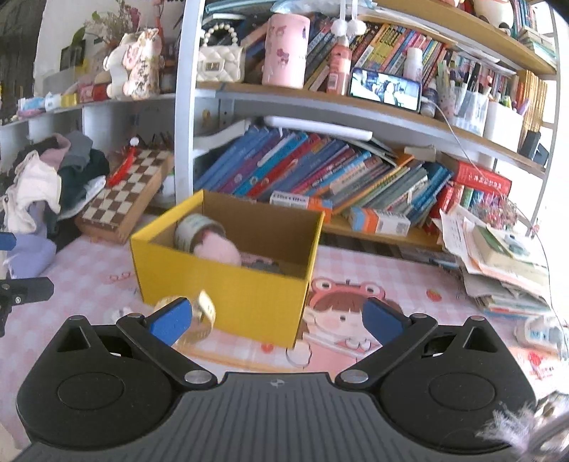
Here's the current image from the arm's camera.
- checking depth order, pixel <479, 286> or pixel <298, 115> nearer the camera? Reply in plain English.
- Pixel <479, 286>, by the look of it.
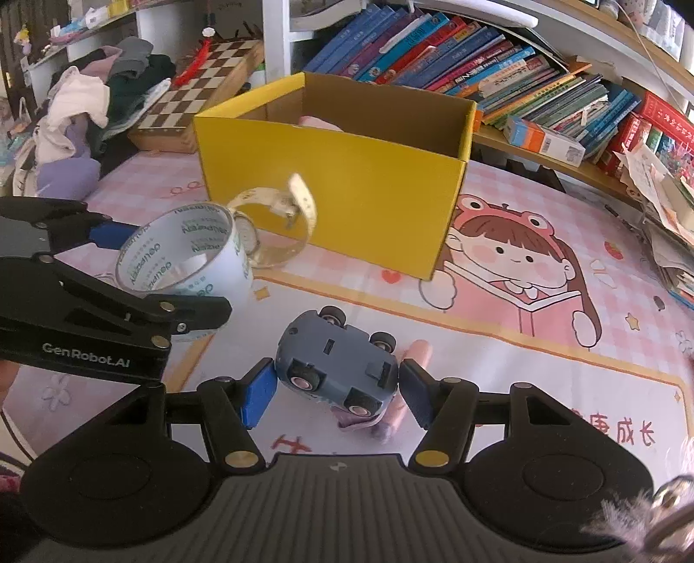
- checking depth order, pixel <289, 369> or pixel <180, 228> nearer the camera? Reply in plain English.
- Pixel <289, 369>, by the look of it.
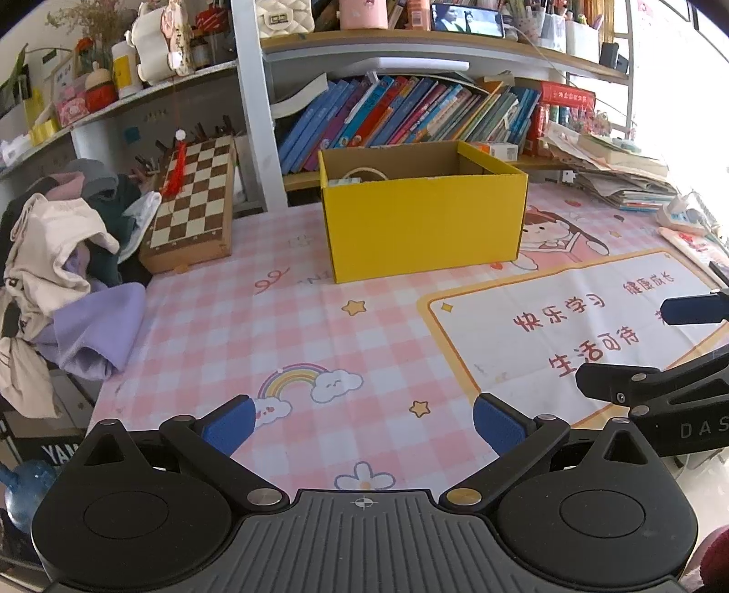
- checking depth order, pixel <320, 117> or pixel <392, 237> nearer the camera? Reply in plain English.
- Pixel <392, 237>, by the look of it.
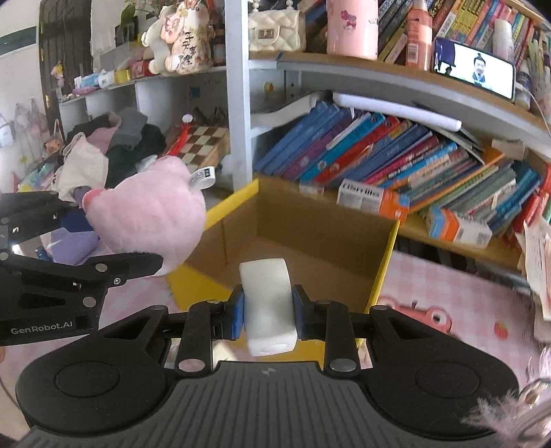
- checking depth order, pixel <417, 398> or pixel <394, 131> nearer the camera? Reply in plain English.
- Pixel <417, 398>, by the look of it.
